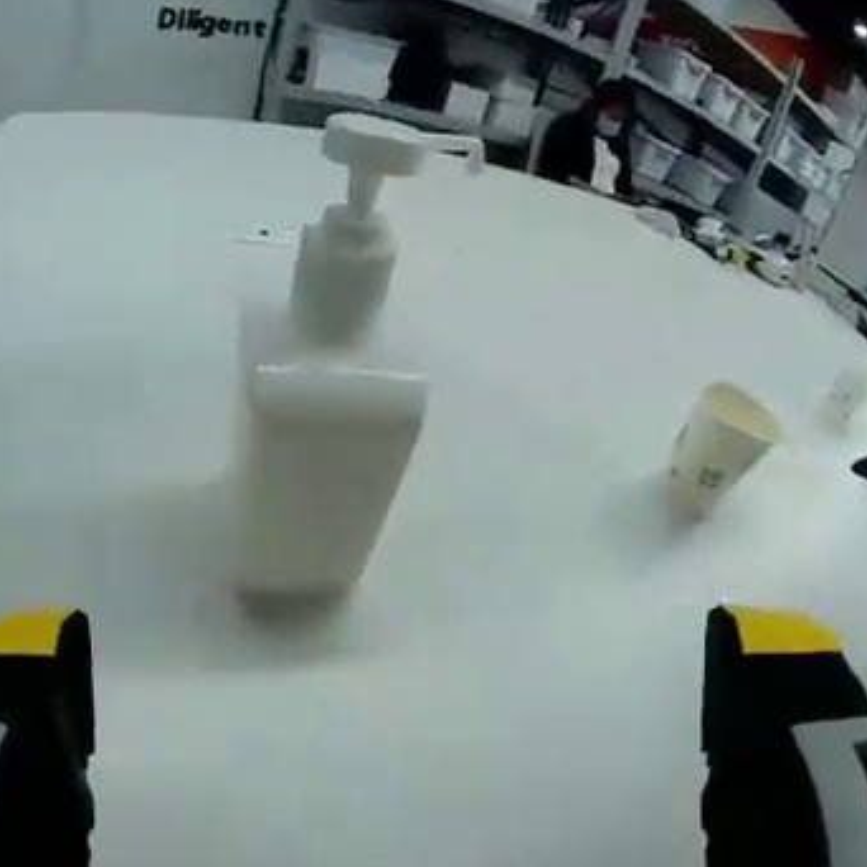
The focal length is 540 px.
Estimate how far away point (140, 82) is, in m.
2.140
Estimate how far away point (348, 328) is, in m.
0.173
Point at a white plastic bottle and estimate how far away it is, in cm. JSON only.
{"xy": [333, 401], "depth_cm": 16.6}
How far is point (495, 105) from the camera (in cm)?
258.1
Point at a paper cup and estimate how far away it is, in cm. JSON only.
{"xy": [728, 432], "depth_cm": 30.0}
